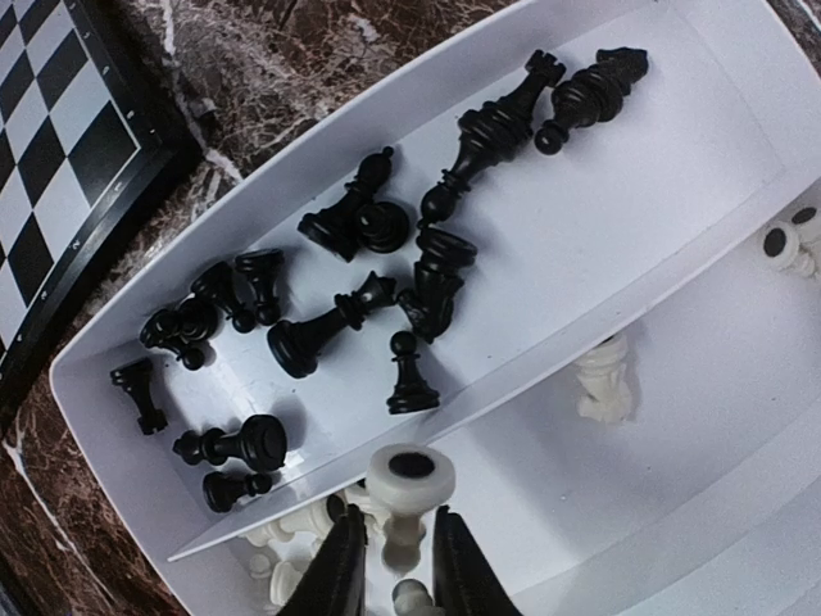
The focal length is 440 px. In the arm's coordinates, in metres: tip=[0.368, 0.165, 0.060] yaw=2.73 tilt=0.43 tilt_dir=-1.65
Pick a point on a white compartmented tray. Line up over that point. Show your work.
White compartmented tray: pixel (588, 234)
Where the gripper would land: (420, 463)
Offset right in the picture: about 0.051 m
Offset up in the picture: about 0.073 m
Picture right, in the arm's axes = (cos(yaw), sin(yaw)) = (cos(2.73), sin(2.73)) = (-0.916, 0.400)
Picture up, in the arm's axes = (-sin(yaw), cos(yaw)) = (-0.400, -0.916)
Move = offset right * picture right + offset up * picture up = 0.051 * (-0.916, 0.400) + 0.073 * (-0.400, -0.916) = (-0.076, -0.046) m
Target = tip + move = (0.368, 0.165) + (-0.076, -0.046) = (0.292, 0.119) m
Length of the move = sqrt((-0.076)^2 + (-0.046)^2) = 0.089 m
Lined up before moving (within 0.02 m)? 0.089 >= 0.02, so no
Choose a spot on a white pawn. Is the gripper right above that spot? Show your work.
White pawn: pixel (606, 403)
Where the gripper would land: (420, 463)
Offset right in the picture: about 0.057 m
Offset up in the picture: about 0.023 m
Picture right, in the arm's axes = (cos(yaw), sin(yaw)) = (cos(2.73), sin(2.73)) = (-0.916, 0.400)
Picture up, in the arm's axes = (-sin(yaw), cos(yaw)) = (-0.400, -0.916)
Move = offset right * picture right + offset up * picture up = 0.057 * (-0.916, 0.400) + 0.023 * (-0.400, -0.916) = (-0.061, 0.002) m
Target = tip + move = (0.368, 0.165) + (-0.061, 0.002) = (0.307, 0.167) m
Length of the move = sqrt((-0.061)^2 + 0.002^2) = 0.061 m
Lined up (within 0.02 m)? 0.061 >= 0.02, so no
